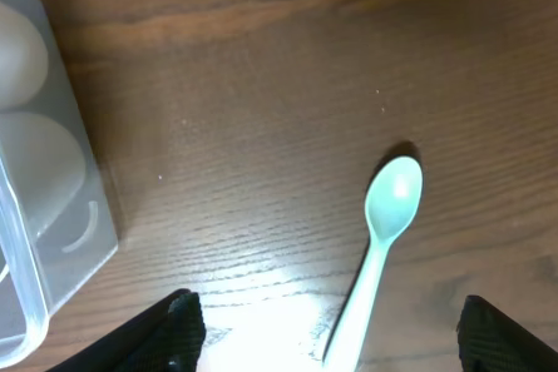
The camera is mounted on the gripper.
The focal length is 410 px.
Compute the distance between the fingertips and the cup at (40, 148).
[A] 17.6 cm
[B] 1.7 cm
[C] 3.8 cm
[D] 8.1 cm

A

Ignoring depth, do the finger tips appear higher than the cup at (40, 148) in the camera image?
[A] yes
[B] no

B

